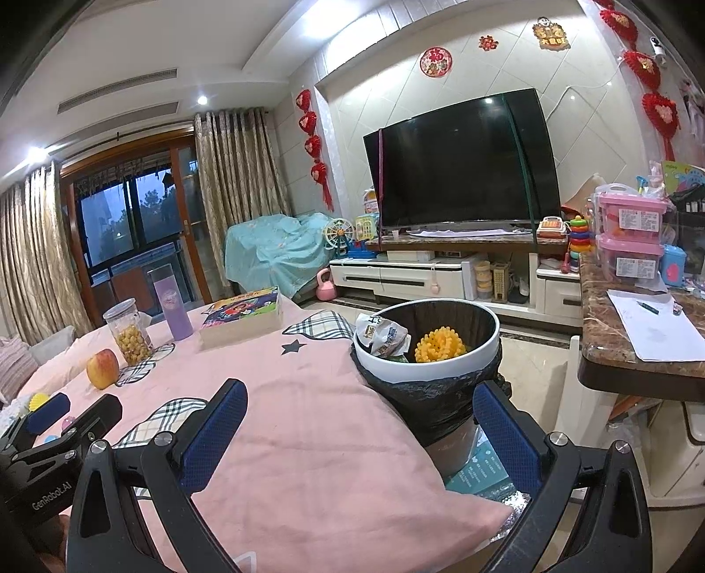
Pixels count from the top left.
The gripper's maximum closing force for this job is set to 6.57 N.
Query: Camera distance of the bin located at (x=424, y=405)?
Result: 0.27 meters
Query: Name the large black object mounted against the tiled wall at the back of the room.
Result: It is a flat-screen television.
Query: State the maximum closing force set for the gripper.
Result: 6.57 N
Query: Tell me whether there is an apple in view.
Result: Yes, there is.
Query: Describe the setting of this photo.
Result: It is a home living room with curtains, tiled walls and red festive decorations.
